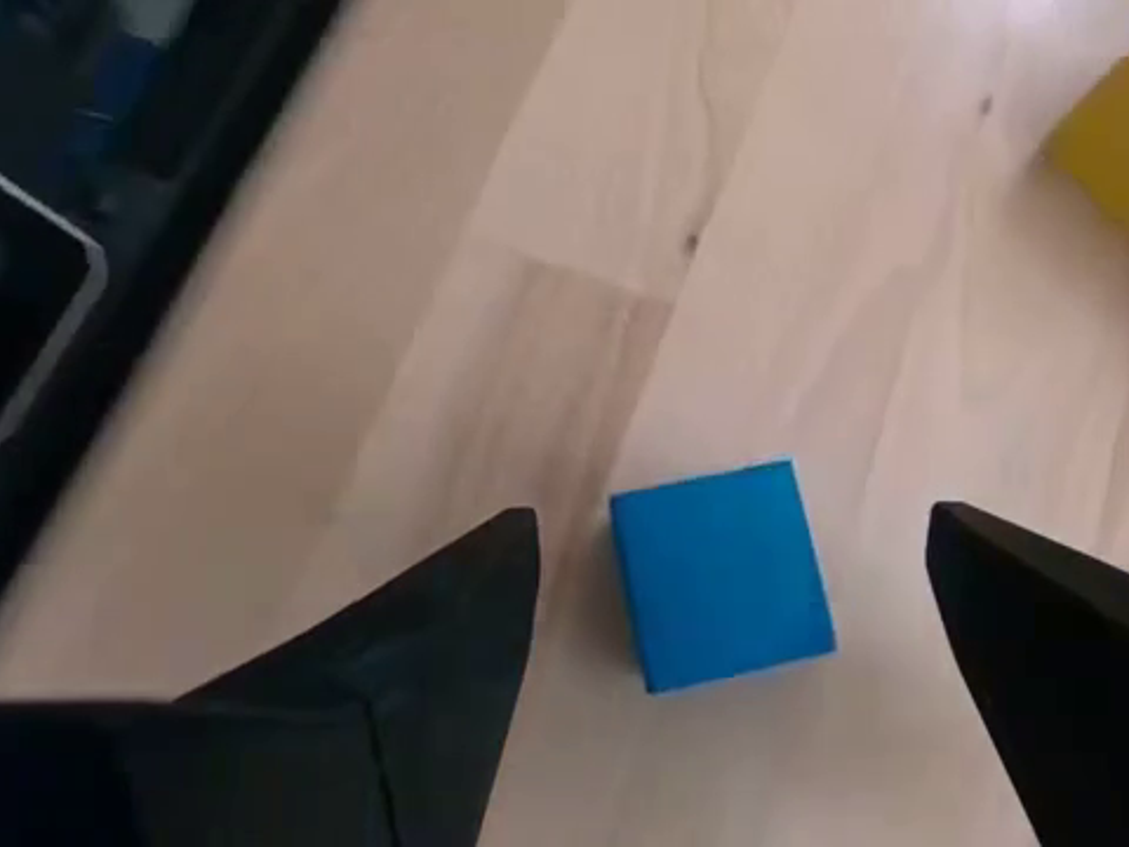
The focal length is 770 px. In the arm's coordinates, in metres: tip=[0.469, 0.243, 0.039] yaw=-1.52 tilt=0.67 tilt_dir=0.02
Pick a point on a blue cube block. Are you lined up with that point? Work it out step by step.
Blue cube block: at (718, 577)
Spot straight below the gripper: (730, 556)
Offset right in the image ≈ -0.002 m
Offset up in the image ≈ -0.003 m
Image right, in the arm's axes = (cos(yaw), sin(yaw)) = (cos(-1.52), sin(-1.52)) = (0.051, -0.999)
Image up, in the arm's axes = (-sin(yaw), cos(yaw)) = (0.999, 0.051)
Move = offset right × image right + offset up × image up = -0.002 × (0.051, -0.999) + (-0.003) × (0.999, 0.051) = (-0.003, 0.002) m
Goal = tip + move = (0.469, 0.243) + (-0.003, 0.002) = (0.466, 0.245) m
Distance to move = √((-0.003)² + 0.002²) = 0.004 m
Lined up (within 0.02 m)? 0.004 < 0.02, so yes
